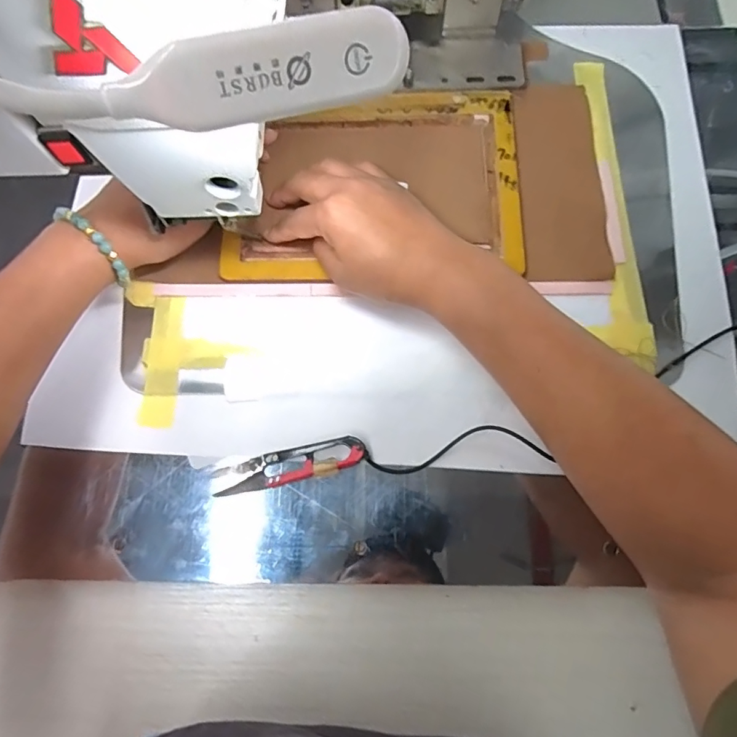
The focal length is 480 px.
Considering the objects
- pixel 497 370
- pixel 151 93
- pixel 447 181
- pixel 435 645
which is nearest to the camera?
pixel 151 93

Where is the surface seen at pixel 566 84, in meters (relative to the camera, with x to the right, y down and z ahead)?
(0.167, -0.240, 0.410)

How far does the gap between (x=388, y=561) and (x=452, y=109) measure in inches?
13.96

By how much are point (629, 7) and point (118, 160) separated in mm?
468

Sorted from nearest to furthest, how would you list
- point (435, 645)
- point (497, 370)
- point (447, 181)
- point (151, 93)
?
point (151, 93) < point (497, 370) < point (435, 645) < point (447, 181)

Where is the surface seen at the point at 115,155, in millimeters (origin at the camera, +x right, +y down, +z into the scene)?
(-130, -109, 249)

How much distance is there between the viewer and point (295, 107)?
180mm

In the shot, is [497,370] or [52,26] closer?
[52,26]

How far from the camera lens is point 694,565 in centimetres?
22.9

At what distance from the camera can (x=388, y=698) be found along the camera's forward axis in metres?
0.305

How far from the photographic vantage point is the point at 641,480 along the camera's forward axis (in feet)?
0.779

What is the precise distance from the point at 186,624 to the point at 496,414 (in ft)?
0.806

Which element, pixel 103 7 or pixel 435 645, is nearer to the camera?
pixel 103 7

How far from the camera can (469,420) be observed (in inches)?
13.00

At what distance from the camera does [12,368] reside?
0.932ft

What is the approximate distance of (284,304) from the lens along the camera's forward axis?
0.364 metres

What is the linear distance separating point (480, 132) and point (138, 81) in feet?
0.996

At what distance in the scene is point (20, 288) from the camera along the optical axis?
28.6 cm

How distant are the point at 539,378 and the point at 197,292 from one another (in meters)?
0.255

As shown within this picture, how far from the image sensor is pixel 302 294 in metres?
0.366

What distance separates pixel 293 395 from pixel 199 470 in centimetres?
8.2

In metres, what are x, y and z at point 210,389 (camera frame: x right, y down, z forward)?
(-0.114, 0.015, 0.349)
